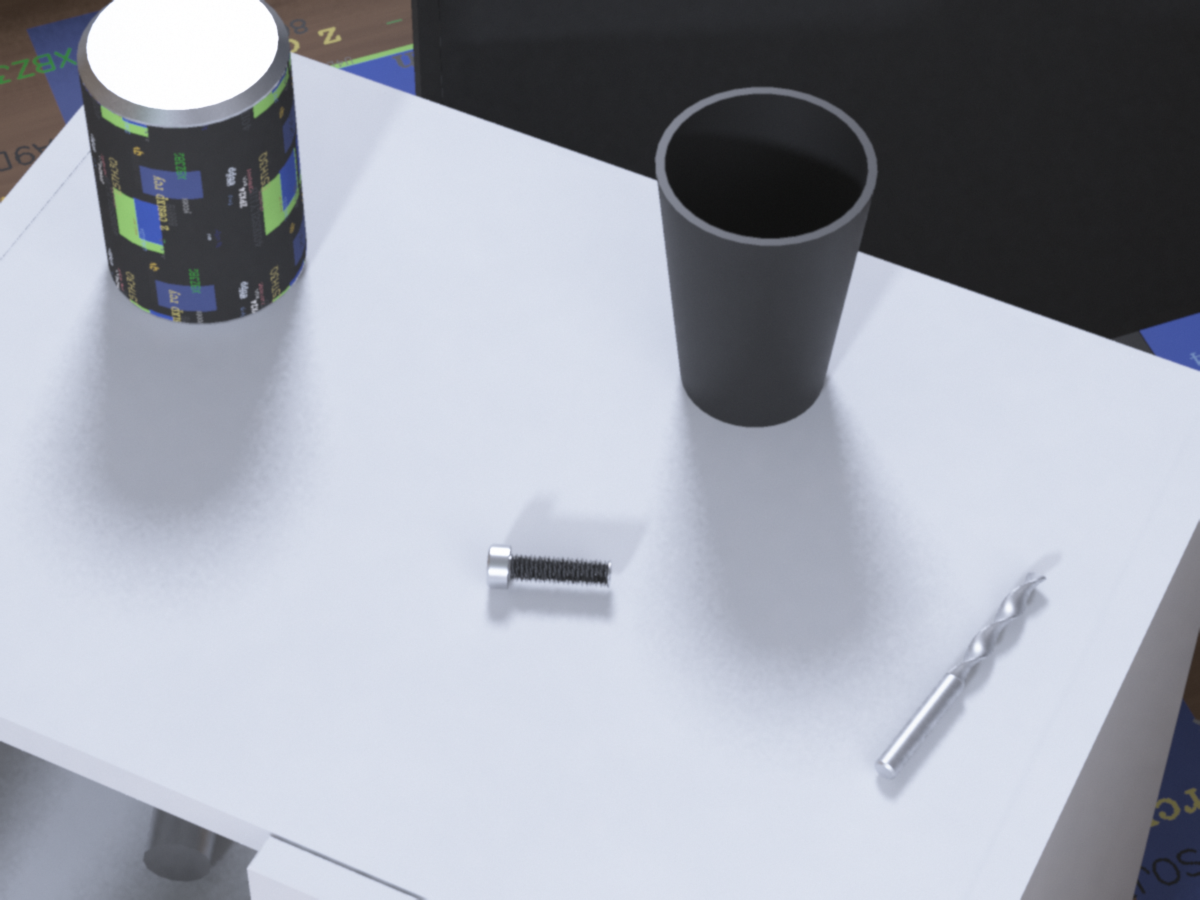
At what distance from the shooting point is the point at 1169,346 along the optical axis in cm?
178.3

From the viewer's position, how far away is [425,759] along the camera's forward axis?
1.092m

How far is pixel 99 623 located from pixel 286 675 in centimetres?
6.8

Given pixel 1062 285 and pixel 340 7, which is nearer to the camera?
pixel 1062 285

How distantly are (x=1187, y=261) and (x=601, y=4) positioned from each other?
417 millimetres

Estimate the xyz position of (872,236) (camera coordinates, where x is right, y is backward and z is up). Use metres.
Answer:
(0.126, -1.531, 0.099)

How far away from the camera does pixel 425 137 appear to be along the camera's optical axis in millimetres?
1277

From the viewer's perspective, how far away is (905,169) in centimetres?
150.4

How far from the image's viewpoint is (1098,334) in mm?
1657

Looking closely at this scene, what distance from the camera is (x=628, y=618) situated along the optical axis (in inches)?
44.46

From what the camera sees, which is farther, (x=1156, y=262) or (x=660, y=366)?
(x=1156, y=262)

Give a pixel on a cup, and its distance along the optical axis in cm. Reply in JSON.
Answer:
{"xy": [756, 288], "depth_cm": 111.5}

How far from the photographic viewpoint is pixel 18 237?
4.070 feet

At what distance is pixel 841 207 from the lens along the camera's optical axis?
1.153 metres

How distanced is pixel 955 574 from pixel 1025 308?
495mm

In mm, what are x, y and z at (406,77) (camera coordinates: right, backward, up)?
(-112, -1911, 215)

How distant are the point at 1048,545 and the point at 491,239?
24.4 centimetres
